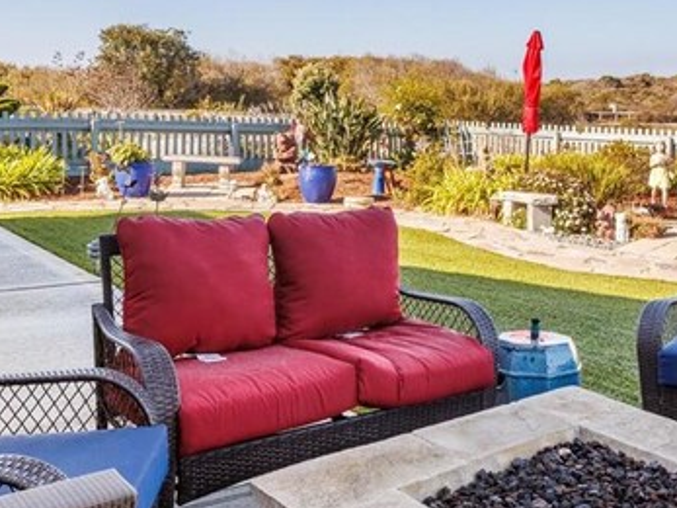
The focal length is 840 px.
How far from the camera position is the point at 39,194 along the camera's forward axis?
11817 millimetres

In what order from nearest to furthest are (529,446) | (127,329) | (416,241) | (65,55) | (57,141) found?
(529,446) < (127,329) < (416,241) < (57,141) < (65,55)

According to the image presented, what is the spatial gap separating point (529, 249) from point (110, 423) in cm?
570

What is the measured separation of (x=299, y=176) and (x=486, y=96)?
725 centimetres

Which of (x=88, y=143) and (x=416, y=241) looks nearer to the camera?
(x=416, y=241)

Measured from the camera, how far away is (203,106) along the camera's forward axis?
711 inches

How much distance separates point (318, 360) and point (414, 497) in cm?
89

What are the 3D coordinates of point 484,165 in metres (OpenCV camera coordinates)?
(2.02, -1.22, 11.43)

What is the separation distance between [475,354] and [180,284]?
1.04 metres

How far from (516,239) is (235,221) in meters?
5.57

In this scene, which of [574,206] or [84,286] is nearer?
[84,286]

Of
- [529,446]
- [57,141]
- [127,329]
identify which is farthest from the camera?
[57,141]

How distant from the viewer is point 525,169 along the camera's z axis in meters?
9.77

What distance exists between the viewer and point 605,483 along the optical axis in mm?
2055

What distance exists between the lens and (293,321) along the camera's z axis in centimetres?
313

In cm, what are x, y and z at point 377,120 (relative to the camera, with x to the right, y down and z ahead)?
(59, -201, 1257)

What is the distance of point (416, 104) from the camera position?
1317cm

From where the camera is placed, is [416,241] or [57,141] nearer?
[416,241]

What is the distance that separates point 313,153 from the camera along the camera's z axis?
12979 millimetres

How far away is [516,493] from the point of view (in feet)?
6.61

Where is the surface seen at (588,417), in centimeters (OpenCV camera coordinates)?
(73, 47, 243)

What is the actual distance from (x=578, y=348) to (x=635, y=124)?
16.2 meters

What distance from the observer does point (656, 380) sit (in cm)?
314
